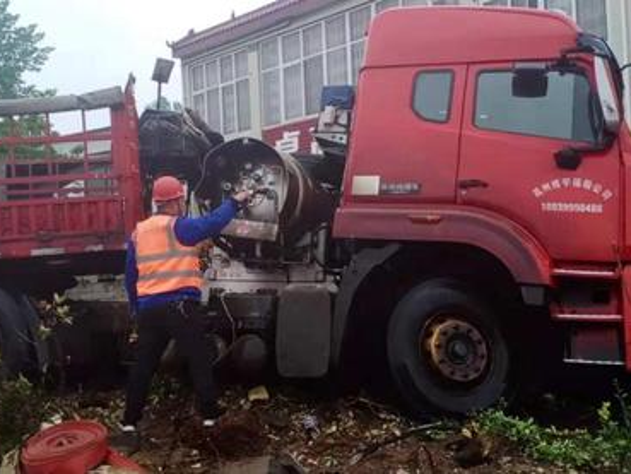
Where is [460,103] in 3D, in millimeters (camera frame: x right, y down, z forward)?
(944, -867, 6352)

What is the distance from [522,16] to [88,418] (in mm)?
4021

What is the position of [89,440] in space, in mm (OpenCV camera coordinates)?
(-1182, 1066, 5079)

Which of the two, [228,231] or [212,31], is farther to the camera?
[212,31]

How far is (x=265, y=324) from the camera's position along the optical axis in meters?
6.91

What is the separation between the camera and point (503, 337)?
6.14 metres

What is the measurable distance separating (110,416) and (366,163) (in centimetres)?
253

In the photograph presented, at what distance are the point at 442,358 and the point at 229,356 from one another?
1.59 m

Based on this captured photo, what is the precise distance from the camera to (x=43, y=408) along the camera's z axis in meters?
6.44

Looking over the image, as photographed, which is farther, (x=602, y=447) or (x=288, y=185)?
(x=288, y=185)

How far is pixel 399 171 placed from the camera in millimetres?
6442

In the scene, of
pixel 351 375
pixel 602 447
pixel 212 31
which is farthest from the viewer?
pixel 212 31

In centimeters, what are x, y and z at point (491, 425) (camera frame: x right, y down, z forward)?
(102, 109, 568)

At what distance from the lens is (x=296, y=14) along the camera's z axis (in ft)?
53.9

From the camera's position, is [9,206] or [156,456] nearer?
[156,456]

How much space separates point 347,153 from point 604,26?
7.21 m

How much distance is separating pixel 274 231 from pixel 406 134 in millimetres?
1187

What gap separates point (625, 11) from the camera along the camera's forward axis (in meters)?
12.3

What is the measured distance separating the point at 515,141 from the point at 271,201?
1.80 m

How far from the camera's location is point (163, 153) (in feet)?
25.0

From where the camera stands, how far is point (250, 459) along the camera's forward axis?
5.65 metres

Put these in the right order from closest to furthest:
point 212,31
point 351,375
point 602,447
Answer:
1. point 602,447
2. point 351,375
3. point 212,31

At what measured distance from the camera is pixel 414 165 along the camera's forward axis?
6.41 meters
